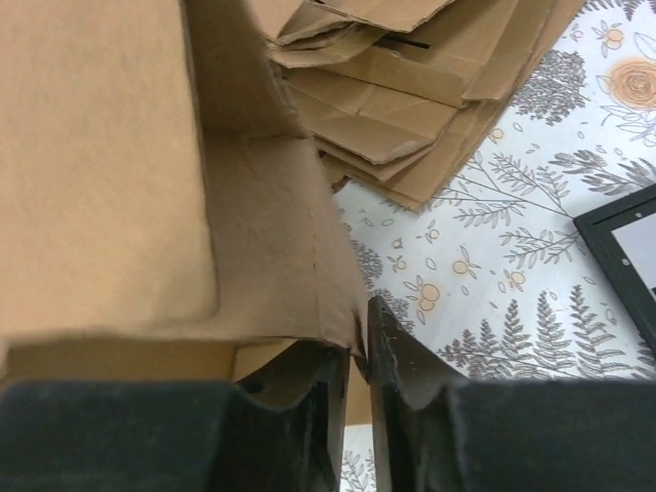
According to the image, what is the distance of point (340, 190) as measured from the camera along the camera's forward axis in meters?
0.296

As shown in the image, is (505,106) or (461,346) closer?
(461,346)

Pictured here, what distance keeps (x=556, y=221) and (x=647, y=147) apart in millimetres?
79

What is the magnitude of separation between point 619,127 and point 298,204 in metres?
0.261

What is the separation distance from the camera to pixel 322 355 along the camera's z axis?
0.093 meters

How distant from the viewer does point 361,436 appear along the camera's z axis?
0.244 m

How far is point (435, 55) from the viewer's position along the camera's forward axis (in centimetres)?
28.0

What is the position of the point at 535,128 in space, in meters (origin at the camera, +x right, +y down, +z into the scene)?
(0.137, -0.078, 0.284)

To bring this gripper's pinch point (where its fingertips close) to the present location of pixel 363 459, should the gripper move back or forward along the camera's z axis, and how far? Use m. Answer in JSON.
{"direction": "forward", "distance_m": 0.091}

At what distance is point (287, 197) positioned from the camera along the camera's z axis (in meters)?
0.112

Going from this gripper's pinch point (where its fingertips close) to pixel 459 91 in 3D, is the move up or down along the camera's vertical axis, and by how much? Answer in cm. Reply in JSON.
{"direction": "up", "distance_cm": 11.0}

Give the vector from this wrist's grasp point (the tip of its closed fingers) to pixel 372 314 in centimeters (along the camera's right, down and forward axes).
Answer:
(0.2, -0.1, -2.6)

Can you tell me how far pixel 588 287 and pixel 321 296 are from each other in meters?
0.204

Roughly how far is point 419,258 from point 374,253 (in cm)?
2.8

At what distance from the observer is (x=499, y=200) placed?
0.273m

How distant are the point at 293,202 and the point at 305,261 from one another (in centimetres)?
1.6

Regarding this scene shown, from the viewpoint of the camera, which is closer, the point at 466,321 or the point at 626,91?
the point at 466,321

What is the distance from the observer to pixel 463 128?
0.900 feet

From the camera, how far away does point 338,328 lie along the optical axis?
110 mm

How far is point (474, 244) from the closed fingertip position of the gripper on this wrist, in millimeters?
144

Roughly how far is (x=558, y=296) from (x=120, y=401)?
0.260 meters

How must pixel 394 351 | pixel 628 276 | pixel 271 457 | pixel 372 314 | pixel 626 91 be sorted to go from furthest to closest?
1. pixel 626 91
2. pixel 628 276
3. pixel 372 314
4. pixel 394 351
5. pixel 271 457

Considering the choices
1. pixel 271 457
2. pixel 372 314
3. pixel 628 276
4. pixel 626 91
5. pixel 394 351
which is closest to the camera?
pixel 271 457

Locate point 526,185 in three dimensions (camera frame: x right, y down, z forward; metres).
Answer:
(0.126, -0.039, 0.272)

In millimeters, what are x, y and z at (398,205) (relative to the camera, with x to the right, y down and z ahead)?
(46, -26, 285)

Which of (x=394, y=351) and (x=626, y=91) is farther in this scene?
(x=626, y=91)

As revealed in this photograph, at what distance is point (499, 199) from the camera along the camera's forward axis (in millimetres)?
273
